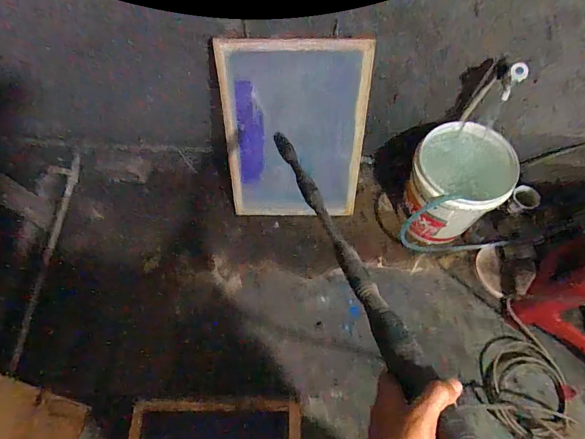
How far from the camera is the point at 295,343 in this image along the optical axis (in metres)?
1.304

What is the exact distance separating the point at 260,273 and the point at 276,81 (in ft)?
2.280

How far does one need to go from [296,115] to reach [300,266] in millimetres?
581

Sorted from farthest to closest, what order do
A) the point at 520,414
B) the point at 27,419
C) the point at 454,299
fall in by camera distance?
the point at 454,299 > the point at 520,414 > the point at 27,419

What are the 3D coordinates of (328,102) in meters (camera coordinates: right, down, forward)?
(0.114, -0.371, 1.226)

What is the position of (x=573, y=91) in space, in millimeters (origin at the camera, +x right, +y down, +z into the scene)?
(930, -424, 1280)

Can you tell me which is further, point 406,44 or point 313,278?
point 313,278

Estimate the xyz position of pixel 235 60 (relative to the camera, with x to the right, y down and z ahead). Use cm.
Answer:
(-16.9, -47.1, 114.1)

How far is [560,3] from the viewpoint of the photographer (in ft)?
3.356

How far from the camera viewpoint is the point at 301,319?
1372 millimetres

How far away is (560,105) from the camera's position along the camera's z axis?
132.1 cm

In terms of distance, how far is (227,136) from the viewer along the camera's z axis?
1323 millimetres

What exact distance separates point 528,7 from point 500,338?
0.988 meters

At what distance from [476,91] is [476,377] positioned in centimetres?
90.8

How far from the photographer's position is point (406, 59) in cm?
129.1

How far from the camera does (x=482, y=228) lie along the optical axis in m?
1.454

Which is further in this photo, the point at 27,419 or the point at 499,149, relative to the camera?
the point at 499,149

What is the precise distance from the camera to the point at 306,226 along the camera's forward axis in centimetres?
150.1

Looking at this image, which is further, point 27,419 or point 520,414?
point 520,414

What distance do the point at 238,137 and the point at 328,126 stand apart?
12.15 inches

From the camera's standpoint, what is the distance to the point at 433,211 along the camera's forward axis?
4.152 feet

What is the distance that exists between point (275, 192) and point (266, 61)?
46.6 centimetres

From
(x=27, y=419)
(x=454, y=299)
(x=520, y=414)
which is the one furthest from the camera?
(x=454, y=299)
